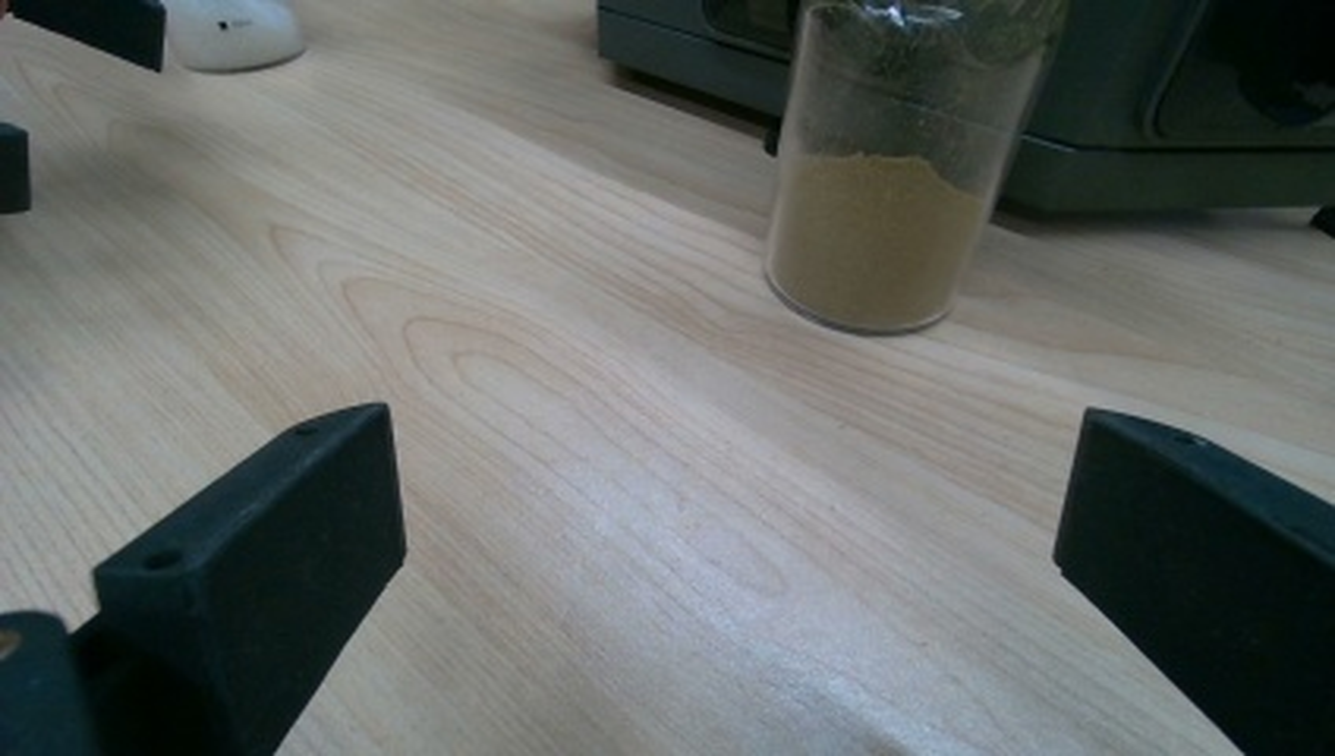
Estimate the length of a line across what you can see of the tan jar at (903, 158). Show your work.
Real span ~ 4.7 cm
Opposite edges: (782, 140), (1003, 174)
Span in pixels = sqrt((1003 - 782)**2 + (174 - 140)**2) = 224 px
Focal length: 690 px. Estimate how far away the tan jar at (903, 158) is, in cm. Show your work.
Depth = focal length * real span / span in pixels = 690 * 4.7 / 224 = 14.5 cm
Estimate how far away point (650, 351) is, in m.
0.16
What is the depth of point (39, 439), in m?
0.14
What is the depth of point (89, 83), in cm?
26.4
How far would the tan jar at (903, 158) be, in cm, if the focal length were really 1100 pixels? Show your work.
Depth = focal length * real span / span in pixels = 1100 * 4.7 / 224 = 23.1 cm
